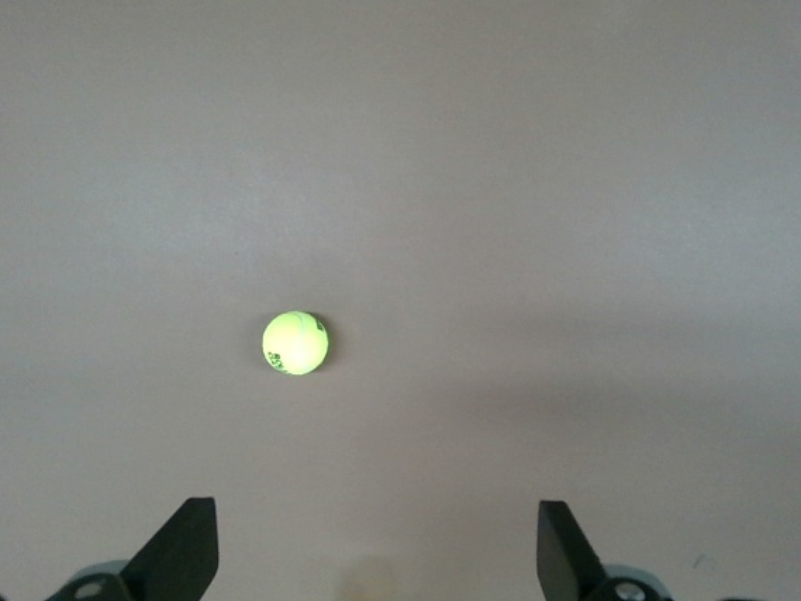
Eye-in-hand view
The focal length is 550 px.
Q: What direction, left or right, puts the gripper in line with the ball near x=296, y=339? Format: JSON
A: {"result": "left"}
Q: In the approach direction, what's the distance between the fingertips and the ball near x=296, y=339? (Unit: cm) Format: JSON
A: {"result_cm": 40.1}
